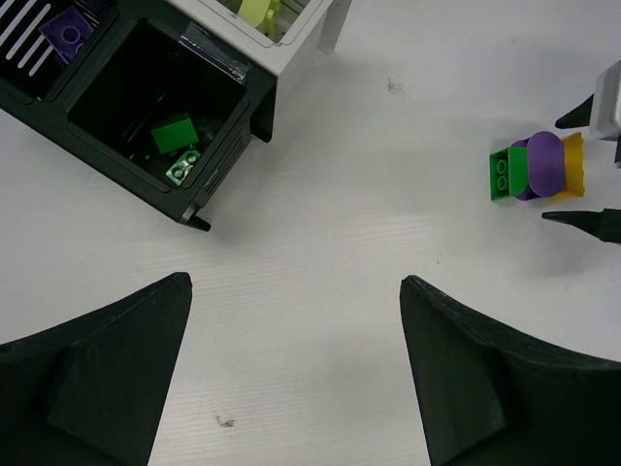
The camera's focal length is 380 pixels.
Q1. Which edge of the purple lego at (x=68, y=31), right or left as the camera sees it, should a person grab to hold it at the end nearest the gripper?
A1. Right.

Q2. Suppose the green brick at (x=176, y=133) gets nudged to the right in the picture; would it end up more centred?
A2. Yes.

Q3. Suppose you tipped the photo onto its side so its top edge faced right. Which of the green brick at (x=176, y=133) or the purple lego at (x=68, y=31) would sit nearer the left edge?
A3. The green brick.

Q4. Scanning the camera image from right to left, does the purple lego at (x=68, y=31) show up earlier than the gripper?
A4. No.

Q5. Facing the same way as the lens, would the green brick at (x=176, y=133) be off to your left or right?
A5. Left.

